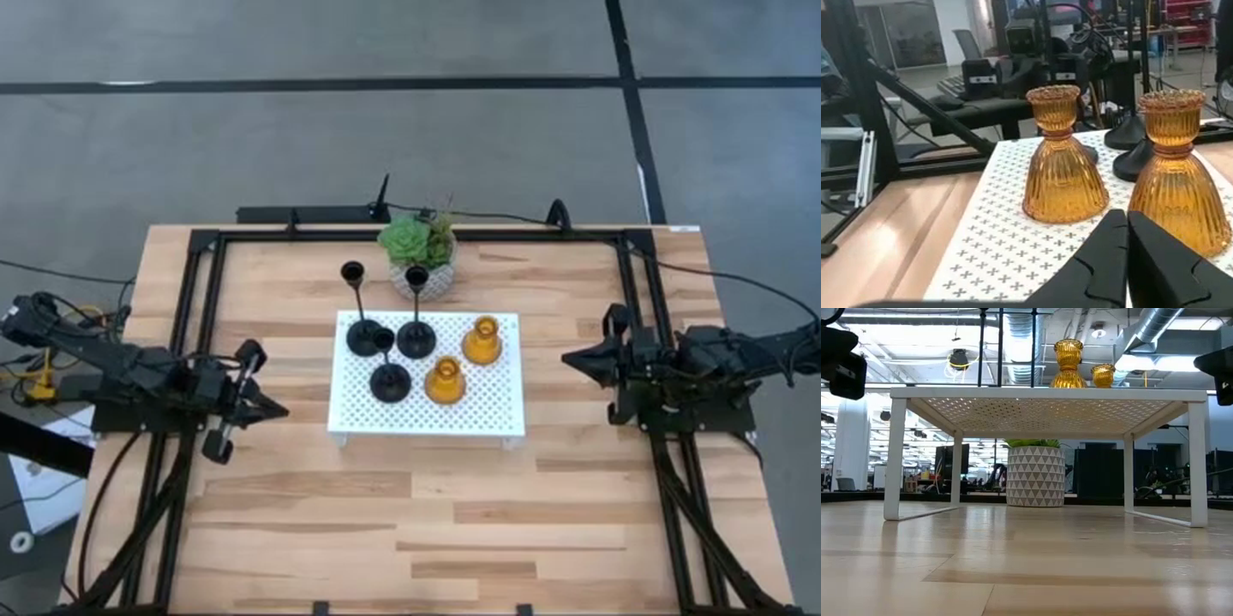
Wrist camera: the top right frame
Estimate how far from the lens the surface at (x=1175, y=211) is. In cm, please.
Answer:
It's roughly 20.7 centimeters from the lens.
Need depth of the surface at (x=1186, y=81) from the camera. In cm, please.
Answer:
Close to 454.8 centimeters.
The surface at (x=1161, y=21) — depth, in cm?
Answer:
497.7 centimeters, roughly.
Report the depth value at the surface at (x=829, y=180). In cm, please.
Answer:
It's roughly 84.6 centimeters from the lens.
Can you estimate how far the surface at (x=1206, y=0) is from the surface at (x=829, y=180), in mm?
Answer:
I get 5205 millimeters.
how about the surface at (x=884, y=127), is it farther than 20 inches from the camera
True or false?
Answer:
True
